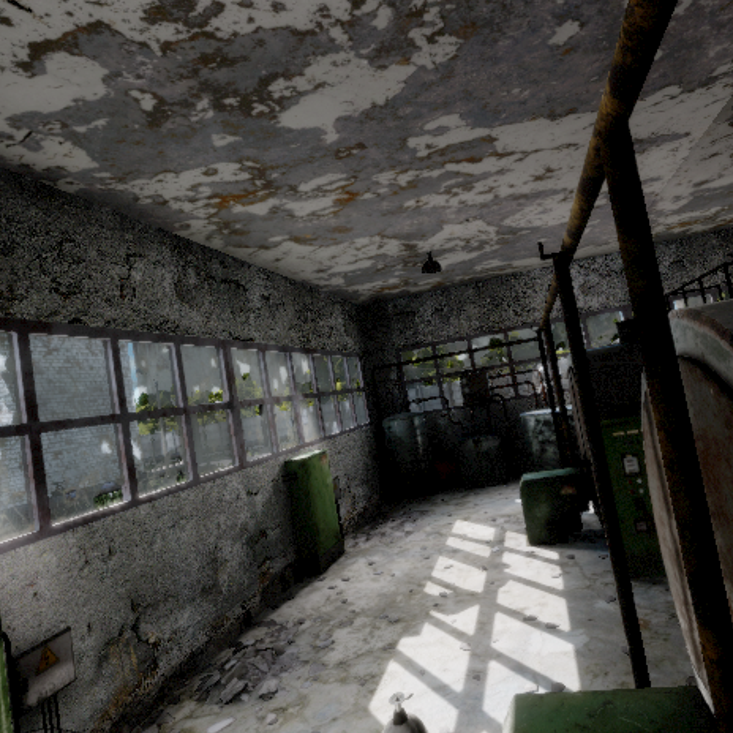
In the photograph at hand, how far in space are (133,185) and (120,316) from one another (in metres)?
1.84

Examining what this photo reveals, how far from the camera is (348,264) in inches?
502

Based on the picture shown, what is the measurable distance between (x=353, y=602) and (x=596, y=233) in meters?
10.9

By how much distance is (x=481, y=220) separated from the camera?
1069 centimetres

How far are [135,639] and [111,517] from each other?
160 centimetres

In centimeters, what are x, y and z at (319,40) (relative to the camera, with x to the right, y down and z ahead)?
(-42, -306, 474)

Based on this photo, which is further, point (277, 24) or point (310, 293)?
point (310, 293)

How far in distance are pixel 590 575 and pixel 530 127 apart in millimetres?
7119

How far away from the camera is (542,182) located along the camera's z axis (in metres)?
8.97

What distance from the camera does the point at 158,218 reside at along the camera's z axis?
27.6ft

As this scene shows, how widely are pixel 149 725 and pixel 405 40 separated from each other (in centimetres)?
841

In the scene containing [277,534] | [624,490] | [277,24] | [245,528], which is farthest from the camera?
[277,534]

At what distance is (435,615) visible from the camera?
26.1 ft

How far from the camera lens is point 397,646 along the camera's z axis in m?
7.25

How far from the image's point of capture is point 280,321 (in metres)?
12.4

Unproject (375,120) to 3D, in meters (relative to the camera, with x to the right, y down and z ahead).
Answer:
(0.13, -3.06, 6.24)

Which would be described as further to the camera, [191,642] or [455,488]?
[455,488]

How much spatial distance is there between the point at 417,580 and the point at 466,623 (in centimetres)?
215

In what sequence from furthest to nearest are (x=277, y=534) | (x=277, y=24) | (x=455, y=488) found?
1. (x=455, y=488)
2. (x=277, y=534)
3. (x=277, y=24)

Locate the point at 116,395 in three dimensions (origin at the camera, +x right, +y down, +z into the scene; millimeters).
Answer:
(-3406, 392, 7422)

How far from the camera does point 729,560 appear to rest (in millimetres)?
2532

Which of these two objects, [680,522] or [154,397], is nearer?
[680,522]

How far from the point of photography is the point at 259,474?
10364 millimetres
